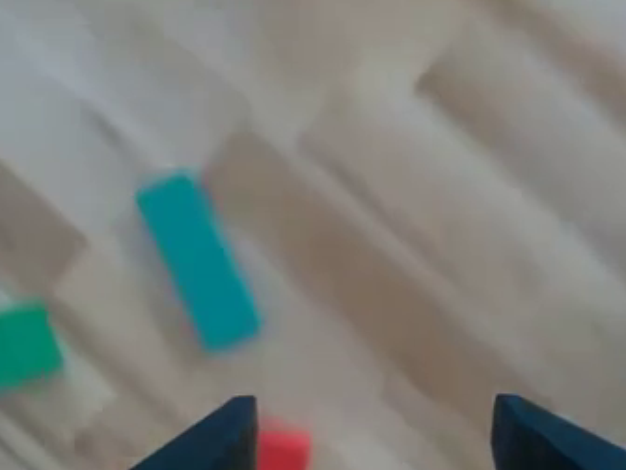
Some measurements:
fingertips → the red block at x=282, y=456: 6.3 inches.
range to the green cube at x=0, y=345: 9.4 inches.
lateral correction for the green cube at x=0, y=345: Left.
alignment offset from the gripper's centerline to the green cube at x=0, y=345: Left by 5.5 inches; down by 1.5 inches.
